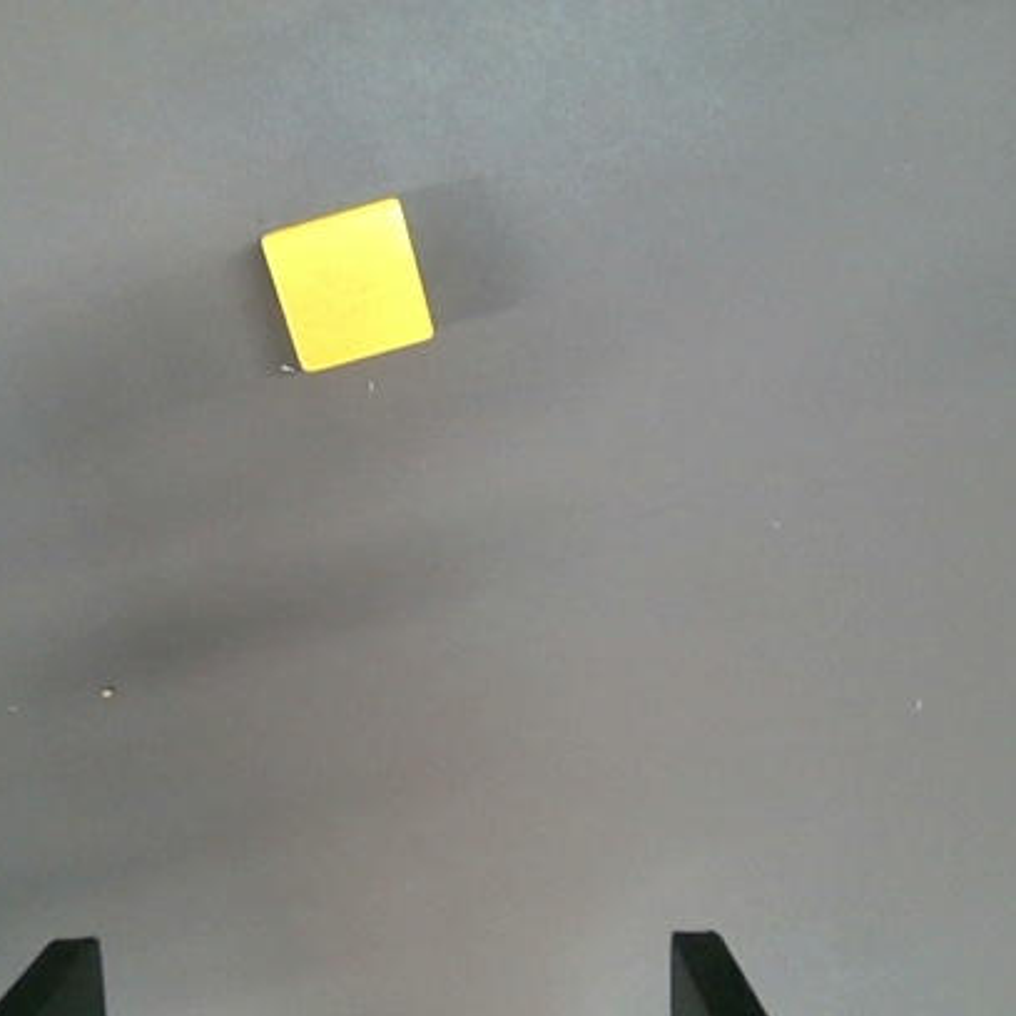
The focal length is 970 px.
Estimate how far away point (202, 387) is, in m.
0.396
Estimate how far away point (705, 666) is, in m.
0.462
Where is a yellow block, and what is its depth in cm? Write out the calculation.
Location: (342, 267)
Opposite edges: (328, 215), (369, 354)
Apparent size = sqrt((369 - 328)^2 + (354 - 215)^2) = 145 px
True size ≈ 4.9 cm
Depth = focal length * true size / apparent size = 970 * 4.9 / 145 = 32.8 cm
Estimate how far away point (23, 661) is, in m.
0.439
